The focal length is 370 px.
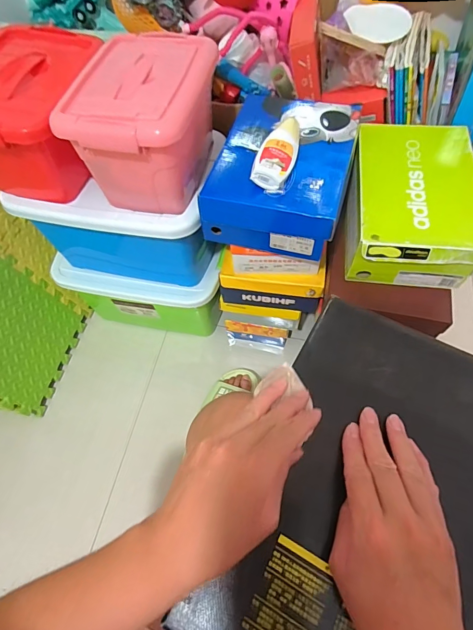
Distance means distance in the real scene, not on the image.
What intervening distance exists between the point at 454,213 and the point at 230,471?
1.852ft

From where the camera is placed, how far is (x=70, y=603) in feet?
0.77

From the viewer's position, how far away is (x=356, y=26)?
721mm

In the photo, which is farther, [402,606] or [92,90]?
[92,90]

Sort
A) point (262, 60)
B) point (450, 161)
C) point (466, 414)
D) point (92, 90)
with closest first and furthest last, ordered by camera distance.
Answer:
point (466, 414) → point (92, 90) → point (450, 161) → point (262, 60)

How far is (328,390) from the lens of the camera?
1.030 ft

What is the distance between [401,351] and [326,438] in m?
0.10

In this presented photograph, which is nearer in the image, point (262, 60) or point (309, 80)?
point (309, 80)

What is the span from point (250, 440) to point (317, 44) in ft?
2.73

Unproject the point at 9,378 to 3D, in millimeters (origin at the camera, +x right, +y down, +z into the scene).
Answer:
(-525, 146, 857)

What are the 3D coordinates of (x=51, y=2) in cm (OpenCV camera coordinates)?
(-43.1, -72.8, 86.3)

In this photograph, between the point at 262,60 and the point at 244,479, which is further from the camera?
the point at 262,60

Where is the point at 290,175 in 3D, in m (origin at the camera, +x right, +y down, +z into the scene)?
(0.083, -0.216, 0.576)

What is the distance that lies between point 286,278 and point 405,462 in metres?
0.48

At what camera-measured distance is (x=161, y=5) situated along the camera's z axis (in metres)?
0.75

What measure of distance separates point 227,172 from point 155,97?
139 millimetres

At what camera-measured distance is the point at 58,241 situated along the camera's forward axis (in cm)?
85.6

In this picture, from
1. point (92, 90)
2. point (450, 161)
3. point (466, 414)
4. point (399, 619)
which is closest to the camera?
point (399, 619)

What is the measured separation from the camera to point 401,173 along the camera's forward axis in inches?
25.15

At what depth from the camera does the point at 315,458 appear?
301mm

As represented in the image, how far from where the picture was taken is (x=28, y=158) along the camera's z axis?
585 mm

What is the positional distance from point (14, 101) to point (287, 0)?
1.850 feet

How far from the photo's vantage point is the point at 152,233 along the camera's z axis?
64.0 centimetres
